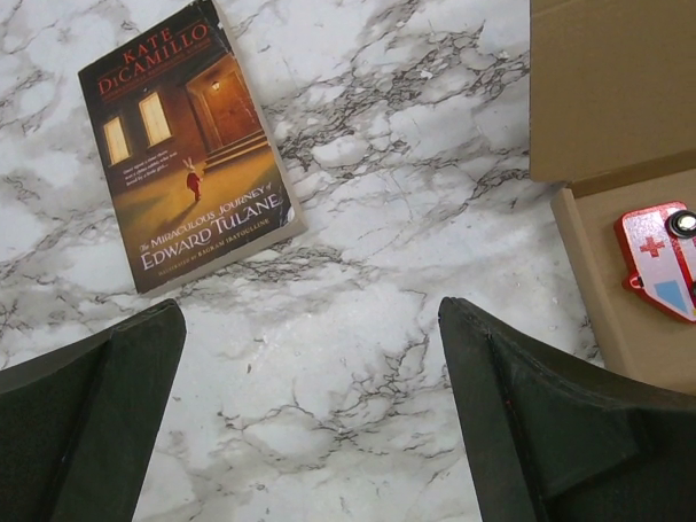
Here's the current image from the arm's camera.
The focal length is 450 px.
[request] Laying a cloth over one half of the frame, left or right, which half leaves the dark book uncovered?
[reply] right
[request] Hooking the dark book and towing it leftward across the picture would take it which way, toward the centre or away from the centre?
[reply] away from the centre
